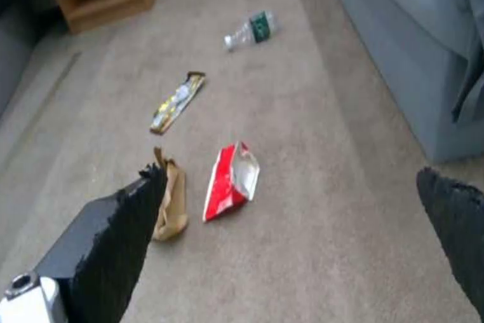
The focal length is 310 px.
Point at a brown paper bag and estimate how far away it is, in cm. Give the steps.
Location: (173, 218)
Edges: (170, 237), (171, 160)
Apparent size = sqrt((171 - 170)**2 + (237 - 160)**2) = 77 px
Real size ~ 15.0 cm
Distance from the camera = focal length * real size / apparent size = 310 * 15.0 / 77 = 60.4 cm
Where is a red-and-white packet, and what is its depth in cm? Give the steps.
Location: (232, 185)
Edges: (210, 178), (255, 189)
Apparent size = sqrt((255 - 210)**2 + (189 - 178)**2) = 46 px
Real size ~ 9.7 cm
Distance from the camera = focal length * real size / apparent size = 310 * 9.7 / 46 = 65.4 cm
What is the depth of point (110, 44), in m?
1.29
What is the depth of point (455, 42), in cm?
41.9
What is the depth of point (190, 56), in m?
1.06
